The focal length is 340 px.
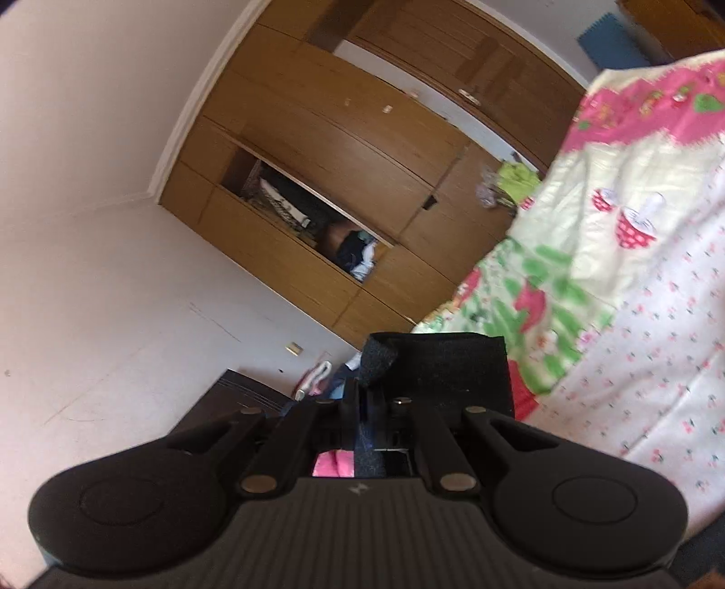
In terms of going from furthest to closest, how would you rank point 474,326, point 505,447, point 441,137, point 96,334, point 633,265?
point 441,137, point 96,334, point 474,326, point 633,265, point 505,447

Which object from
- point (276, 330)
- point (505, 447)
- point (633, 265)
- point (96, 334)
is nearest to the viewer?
point (505, 447)

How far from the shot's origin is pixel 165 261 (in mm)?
1973

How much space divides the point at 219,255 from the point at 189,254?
270 mm

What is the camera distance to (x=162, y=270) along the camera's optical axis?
74.38 inches

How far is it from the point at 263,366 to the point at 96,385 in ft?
3.09

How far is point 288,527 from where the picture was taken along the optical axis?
0.149ft

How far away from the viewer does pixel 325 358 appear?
7.292 feet

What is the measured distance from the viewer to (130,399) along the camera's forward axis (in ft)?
3.80

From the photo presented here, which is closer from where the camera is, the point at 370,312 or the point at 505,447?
the point at 505,447

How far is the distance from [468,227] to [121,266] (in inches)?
85.74

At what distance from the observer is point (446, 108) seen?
7.216 feet

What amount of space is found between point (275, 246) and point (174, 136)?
48.77 inches

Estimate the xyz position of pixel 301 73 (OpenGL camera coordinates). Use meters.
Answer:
(-0.384, 1.545, -1.821)

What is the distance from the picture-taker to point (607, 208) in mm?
497

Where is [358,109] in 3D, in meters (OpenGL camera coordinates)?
(-0.008, 1.238, -1.861)

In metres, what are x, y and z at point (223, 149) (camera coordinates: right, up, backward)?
(-0.995, 1.145, -2.130)

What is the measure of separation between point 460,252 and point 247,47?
2128 mm

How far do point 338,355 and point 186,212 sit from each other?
1.66 meters

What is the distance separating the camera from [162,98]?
66.60 inches

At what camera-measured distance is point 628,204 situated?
437mm

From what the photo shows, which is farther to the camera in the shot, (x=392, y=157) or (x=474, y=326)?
(x=392, y=157)

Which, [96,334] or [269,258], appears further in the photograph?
[269,258]
